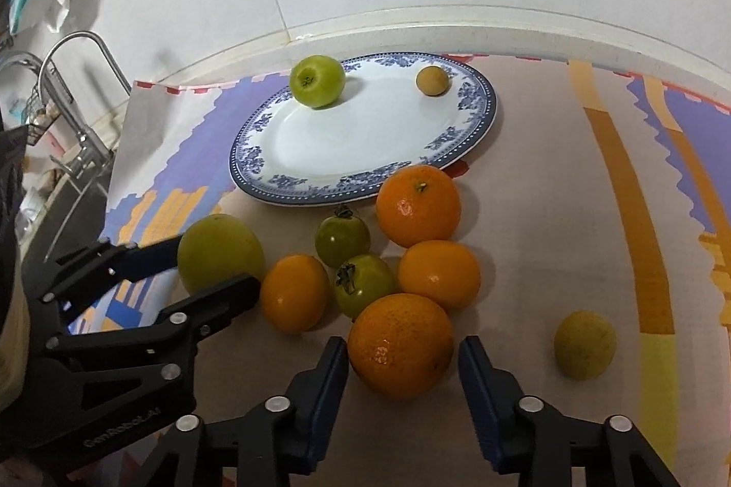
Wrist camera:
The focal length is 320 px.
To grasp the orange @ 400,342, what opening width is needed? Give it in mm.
37 mm
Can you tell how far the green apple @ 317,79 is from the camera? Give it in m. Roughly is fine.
0.22 m
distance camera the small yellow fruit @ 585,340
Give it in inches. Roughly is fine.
4 in
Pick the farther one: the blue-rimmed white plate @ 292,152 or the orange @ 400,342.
the blue-rimmed white plate
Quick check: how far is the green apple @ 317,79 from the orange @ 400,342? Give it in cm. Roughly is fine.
23 cm
